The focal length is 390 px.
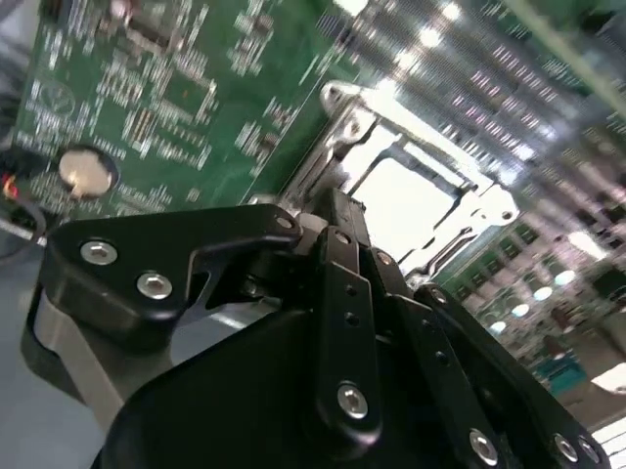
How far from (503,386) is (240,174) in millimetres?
121

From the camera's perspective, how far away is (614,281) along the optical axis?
0.622 feet

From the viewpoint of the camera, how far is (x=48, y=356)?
77mm

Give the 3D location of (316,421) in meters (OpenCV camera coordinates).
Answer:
(0.001, 0.030, 0.061)

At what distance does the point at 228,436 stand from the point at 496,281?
0.555 ft

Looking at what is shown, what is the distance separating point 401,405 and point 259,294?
0.169 ft

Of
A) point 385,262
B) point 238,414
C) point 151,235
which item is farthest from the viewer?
point 385,262

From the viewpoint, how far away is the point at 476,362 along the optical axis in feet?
0.336

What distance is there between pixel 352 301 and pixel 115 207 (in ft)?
0.422

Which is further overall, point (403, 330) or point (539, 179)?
point (539, 179)

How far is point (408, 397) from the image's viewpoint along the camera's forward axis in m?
0.080

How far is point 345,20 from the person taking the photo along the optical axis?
0.116 meters

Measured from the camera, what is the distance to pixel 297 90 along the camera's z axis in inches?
5.67

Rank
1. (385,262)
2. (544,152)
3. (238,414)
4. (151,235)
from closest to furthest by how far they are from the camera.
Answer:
1. (238,414)
2. (151,235)
3. (385,262)
4. (544,152)

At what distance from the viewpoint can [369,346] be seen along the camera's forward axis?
0.080 m

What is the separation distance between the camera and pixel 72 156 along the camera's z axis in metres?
0.152

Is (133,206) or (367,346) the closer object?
(367,346)

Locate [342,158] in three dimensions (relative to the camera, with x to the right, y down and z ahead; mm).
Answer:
(12, -29, 153)

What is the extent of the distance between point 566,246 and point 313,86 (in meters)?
0.143

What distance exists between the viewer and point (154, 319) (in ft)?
0.222

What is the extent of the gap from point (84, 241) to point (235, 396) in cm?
4.1

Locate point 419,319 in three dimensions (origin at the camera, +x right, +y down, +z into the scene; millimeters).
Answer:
(27, 22, 97)

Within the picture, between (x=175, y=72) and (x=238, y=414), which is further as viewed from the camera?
(x=175, y=72)
